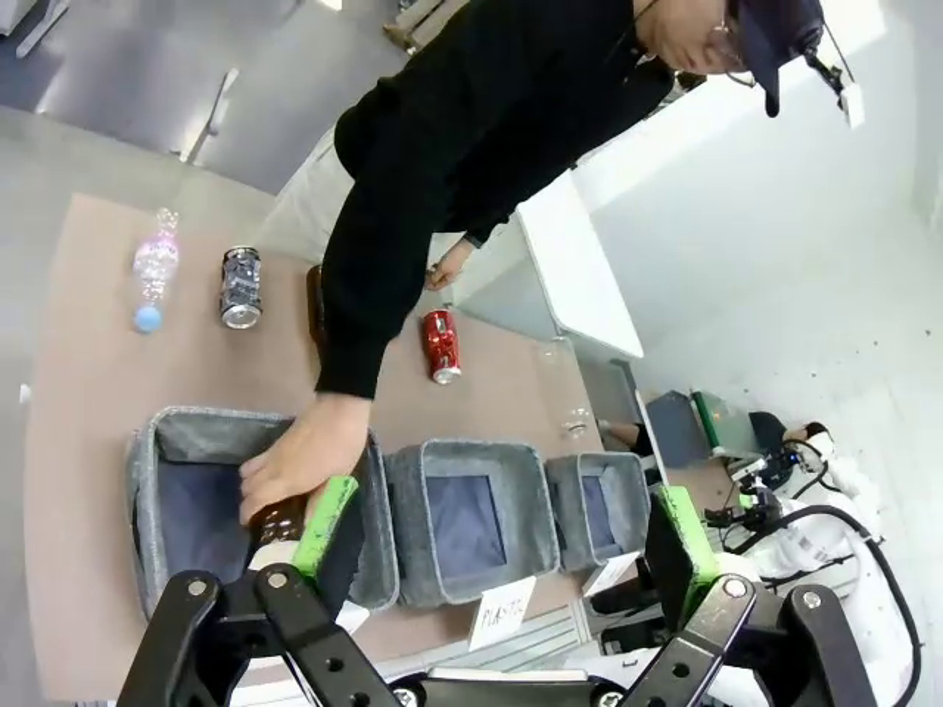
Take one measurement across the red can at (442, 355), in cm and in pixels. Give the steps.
Actual span: about 13.8 cm
Opposite edges: (437, 309), (445, 382)
Span in pixels = sqrt((445 - 437)^2 + (382 - 309)^2) = 73 px
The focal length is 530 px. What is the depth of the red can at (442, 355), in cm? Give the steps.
Distance = focal length * actual span / span in pixels = 530 * 13.8 / 73 = 100.2 cm
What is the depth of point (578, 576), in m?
0.988
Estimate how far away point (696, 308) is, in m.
3.323
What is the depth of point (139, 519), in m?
0.428
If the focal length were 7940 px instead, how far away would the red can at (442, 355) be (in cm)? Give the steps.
Distance = focal length * actual span / span in pixels = 7940 * 13.8 / 73 = 1501.0 cm
